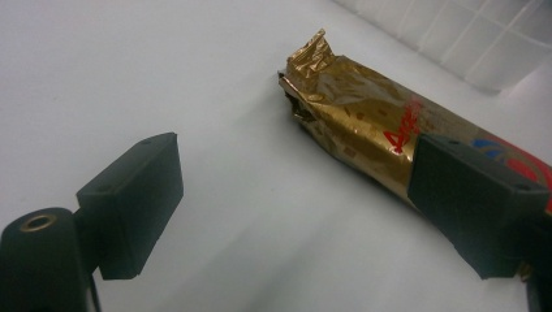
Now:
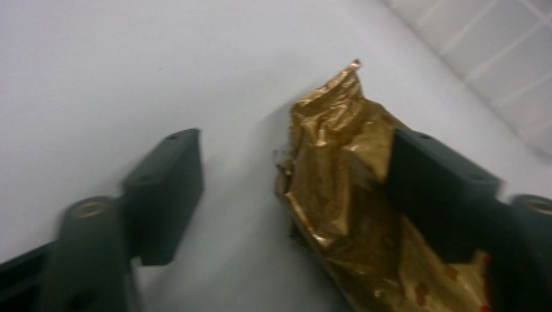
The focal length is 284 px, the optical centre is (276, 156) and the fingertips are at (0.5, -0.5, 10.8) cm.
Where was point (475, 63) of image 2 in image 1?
[419, 36]
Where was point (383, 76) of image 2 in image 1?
[353, 51]
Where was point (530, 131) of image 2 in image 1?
[474, 77]
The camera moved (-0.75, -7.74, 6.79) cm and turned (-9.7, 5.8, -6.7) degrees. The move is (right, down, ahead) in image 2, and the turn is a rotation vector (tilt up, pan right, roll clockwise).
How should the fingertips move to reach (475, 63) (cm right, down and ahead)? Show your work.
In image 1: (419, 36)
Lens distortion: small
Corrected for the turn = (419, 36) rotated by (9.7, -5.8, 6.7) degrees = (411, -1)
Parallax in x = 411 - 475 = -64 px
Pixels from centre = 411 - 276 = 135 px
Depth = (focal length × move right - pixels from centre × move ahead) / parallax = (284 × (-0.75) - 135 × 6.79) / (-64) = (-213 - 916.65) / (-64) = -1129.65 / (-64) = 17.7 cm
Right of the camera ≈ 12.6 cm
Down from the camera ≈ -5.9 cm
Offset = (right, down, depth) - fingertips = (12.6, -5.9, 17.7) - (0.5, -0.5, 10.8) = (12.1, -5.4, 6.9) cm
If I closed now, would that point be between the fingertips? no
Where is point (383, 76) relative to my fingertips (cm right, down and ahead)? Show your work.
In image 1: (353, 51)
Lens distortion: small
Corrected for the turn = (353, 51) rotated by (9.7, -5.8, 6.7) degrees = (343, 5)
Parallax in y = 5 - 76 = -71 px
Pixels from centre = 5 - 156 = -151 px
Depth = (focal length × move down - pixels from centre × move ahead) / parallax = (284 × (-7.74) - (-151) × 6.79) / (-71) = (-2198.16 - (-1025.29)) / (-71) = -1172.87 / (-71) = 16.5 cm
Right of the camera = (x - centre x) × depth / focal length = (383 - 276) × 16.5 / 284 = 6.2 cm
Down from the camera = (y - centre y) × depth / focal length = (76 - 156) × 16.5 / 284 = -4.6 cm
Offset = (right, down, depth) - fingertips = (6.2, -4.6, 16.5) - (0.5, -0.5, 10.8) = (5.7, -4.1, 5.7) cm
If I closed now, would that point be between the fingertips? no
